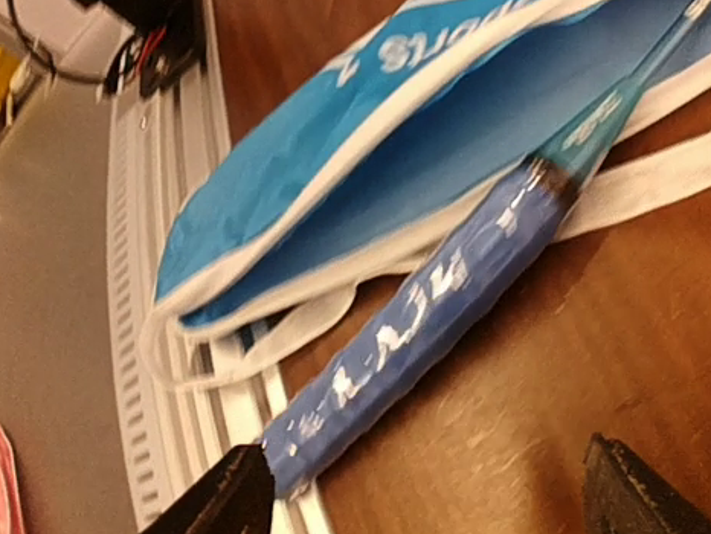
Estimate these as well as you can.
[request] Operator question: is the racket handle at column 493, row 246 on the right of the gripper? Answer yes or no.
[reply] Yes.
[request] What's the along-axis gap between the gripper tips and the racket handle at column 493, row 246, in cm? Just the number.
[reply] 7.9
